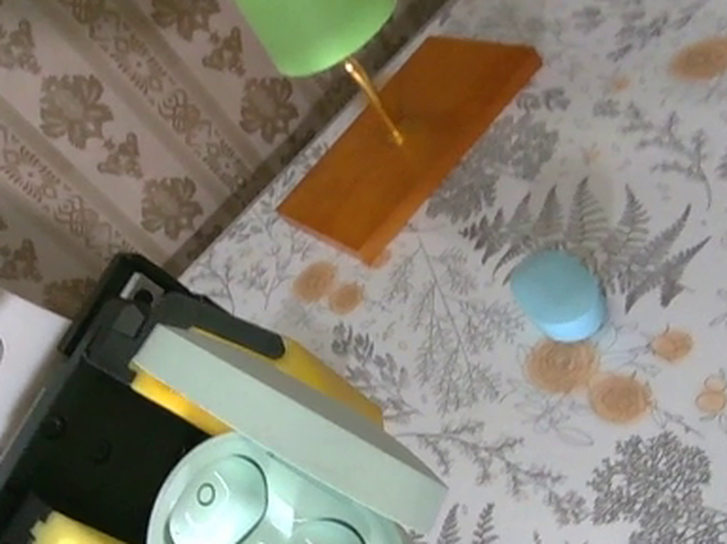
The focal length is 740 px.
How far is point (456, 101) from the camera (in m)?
0.585
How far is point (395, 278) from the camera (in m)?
0.536
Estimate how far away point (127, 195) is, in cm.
72.7
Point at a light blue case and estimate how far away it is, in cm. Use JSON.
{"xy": [556, 291], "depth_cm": 41.7}
